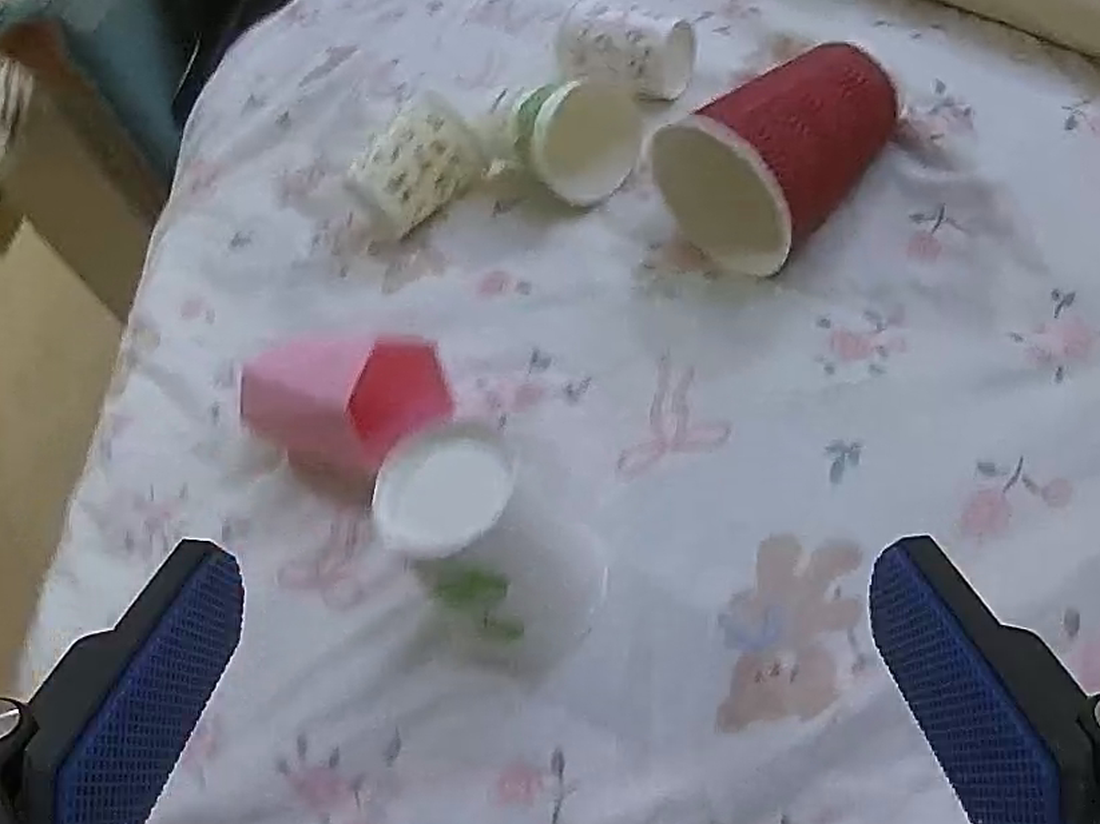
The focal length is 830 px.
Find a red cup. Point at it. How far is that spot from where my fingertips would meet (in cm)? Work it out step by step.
Where the fingertips would meet: pixel (561, 545), depth ≈ 12.9 cm
Red cup: pixel (747, 175), depth ≈ 35.2 cm
Forward = object depth - fingertip depth = 35.2 - 12.9 = 22.3 cm
Right of the fingertips ≈ 8.4 cm
Down from the fingertips ≈ -10.0 cm
Distance = sqrt(forward^2 + right^2 + down^2) = sqrt(22.3^2 + 8.4^2 + (-10.0)^2) = 25.8 cm
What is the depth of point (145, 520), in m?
0.397
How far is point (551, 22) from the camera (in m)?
0.627
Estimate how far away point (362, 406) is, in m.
0.343
